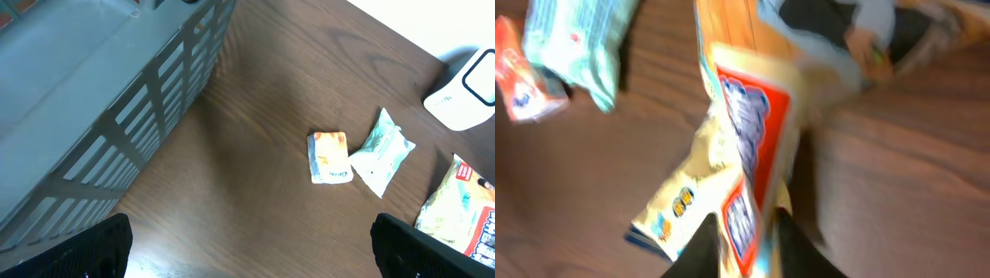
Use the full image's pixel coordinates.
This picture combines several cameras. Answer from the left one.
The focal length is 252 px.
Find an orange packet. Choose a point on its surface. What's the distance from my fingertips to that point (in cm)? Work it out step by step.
Where the fingertips would meet: at (247, 228), depth ~ 9.5 cm
Orange packet: at (329, 157), depth ~ 36.6 cm
Forward = object depth - fingertip depth = 36.6 - 9.5 = 27.1 cm
Right of the fingertips ~ 11.7 cm
Down from the fingertips ~ -0.8 cm
Straight-line distance = sqrt(forward**2 + right**2 + down**2) = sqrt(27.1**2 + 11.7**2 + (-0.8)**2) = 29.5 cm
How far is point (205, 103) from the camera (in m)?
0.38
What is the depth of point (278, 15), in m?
0.45
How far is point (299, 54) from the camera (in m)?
0.44
